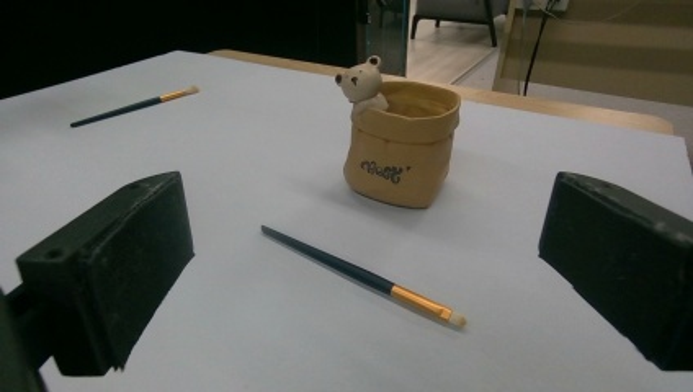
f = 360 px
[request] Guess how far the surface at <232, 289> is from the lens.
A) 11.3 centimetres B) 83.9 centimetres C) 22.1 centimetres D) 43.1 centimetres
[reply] C)
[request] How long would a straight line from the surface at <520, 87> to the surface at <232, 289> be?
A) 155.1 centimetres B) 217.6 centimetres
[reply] A)
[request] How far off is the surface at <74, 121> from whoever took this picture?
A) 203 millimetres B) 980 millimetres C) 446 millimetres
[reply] C)
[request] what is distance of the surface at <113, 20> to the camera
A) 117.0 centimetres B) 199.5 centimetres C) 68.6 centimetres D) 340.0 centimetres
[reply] A)
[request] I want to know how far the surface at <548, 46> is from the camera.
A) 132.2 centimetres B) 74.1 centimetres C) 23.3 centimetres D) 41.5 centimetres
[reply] A)
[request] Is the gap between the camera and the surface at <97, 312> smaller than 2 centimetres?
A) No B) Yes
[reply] A)
